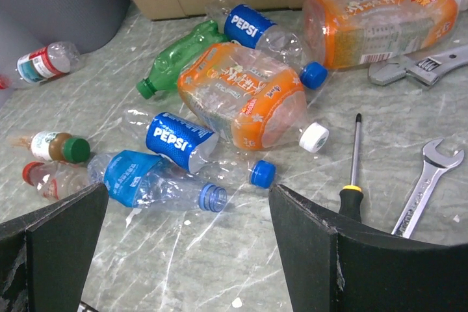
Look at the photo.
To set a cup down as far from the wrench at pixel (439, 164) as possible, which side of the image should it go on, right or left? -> Left
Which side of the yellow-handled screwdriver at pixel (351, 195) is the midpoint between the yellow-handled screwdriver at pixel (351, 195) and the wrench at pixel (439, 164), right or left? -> Right
